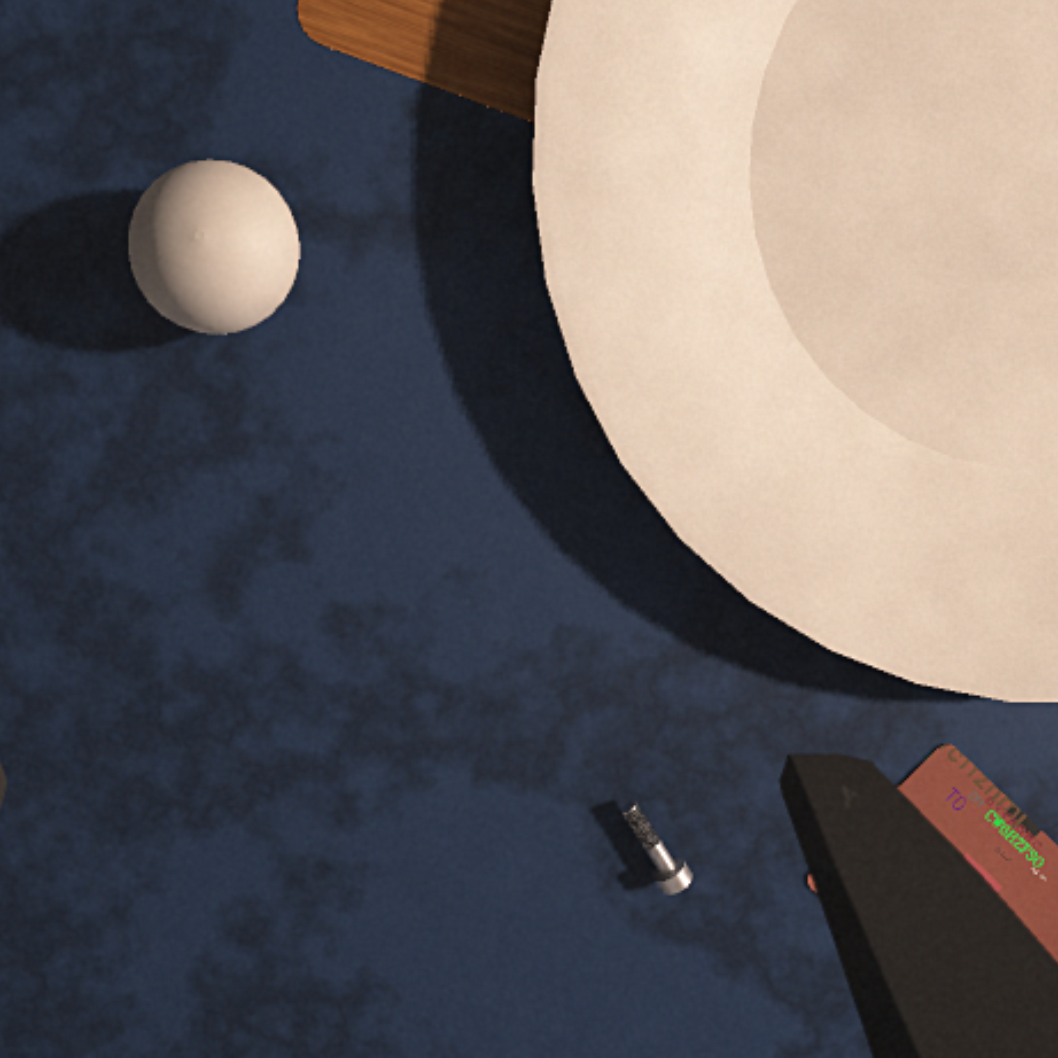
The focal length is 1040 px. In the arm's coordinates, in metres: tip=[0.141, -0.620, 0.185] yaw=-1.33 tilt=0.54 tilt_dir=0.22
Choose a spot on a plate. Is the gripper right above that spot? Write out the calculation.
Plate: at (854, 290)
Spot straight below the gripper: (386, 551)
Error right in the image ≈ 0.118 m
Error up in the image ≈ 0.067 m
Image right, in the arm's axes = (cos(yaw), sin(yaw)) = (cos(-1.33), sin(-1.33)) = (0.238, -0.971)
Image up, in the arm's axes = (-sin(yaw), cos(yaw)) = (0.971, 0.238)
Move = error right · image right + error up · image up = 0.118 · (0.238, -0.971) + 0.067 · (0.971, 0.238) = (0.093, -0.099) m
New position = tip + move = (0.141, -0.620) + (0.093, -0.099) = (0.234, -0.719) m
Length of the move = √(0.093² + (-0.099)²) = 0.136 m
Lined up (within 0.02 m)? 0.136 ≥ 0.02, so no
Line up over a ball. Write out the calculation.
Ball: at (214, 246)
Spot straight below the gripper: (386, 551)
Error right in the image ≈ -0.037 m
Error up in the image ≈ 0.073 m
Image right, in the arm's axes = (cos(yaw), sin(yaw)) = (cos(-1.33), sin(-1.33)) = (0.238, -0.971)
Image up, in the arm's axes = (-sin(yaw), cos(yaw)) = (0.971, 0.238)
Move = error right · image right + error up · image up = -0.037 · (0.238, -0.971) + 0.073 · (0.971, 0.238) = (0.062, 0.053) m
New position = tip + move = (0.141, -0.620) + (0.062, 0.053) = (0.203, -0.567) m
Length of the move = √(0.062² + 0.053²) = 0.082 m
Lined up before moving (within 0.02 m)? 0.082 ≥ 0.02, so no
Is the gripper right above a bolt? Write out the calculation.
Bolt: at (666, 866)
Spot straight below the gripper: (386, 551)
Error right in the image ≈ 0.073 m
Error up in the image ≈ -0.083 m
Image right, in the arm's axes = (cos(yaw), sin(yaw)) = (cos(-1.33), sin(-1.33)) = (0.238, -0.971)
Image up, in the arm's axes = (-sin(yaw), cos(yaw)) = (0.971, 0.238)
Move = error right · image right + error up · image up = 0.073 · (0.238, -0.971) + (-0.083) · (0.971, 0.238) = (-0.063, -0.091) m
New position = tip + move = (0.141, -0.620) + (-0.063, -0.091) = (0.078, -0.711) m
Length of the move = √((-0.063)² + (-0.091)²) = 0.111 m
Lined up (within 0.02 m)? 0.111 ≥ 0.02, so no
